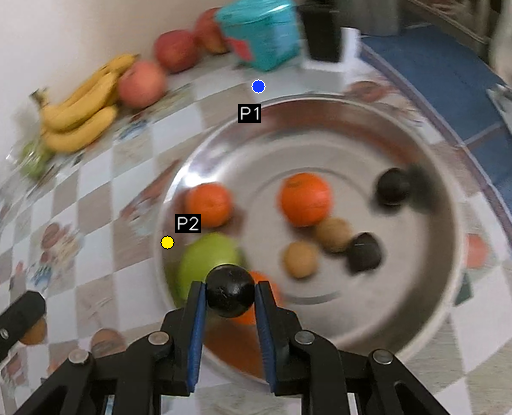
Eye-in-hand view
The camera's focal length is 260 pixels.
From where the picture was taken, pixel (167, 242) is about 0.198 m away.
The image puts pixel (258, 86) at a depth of 0.294 m.
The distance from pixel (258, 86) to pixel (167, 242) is 0.215 m.
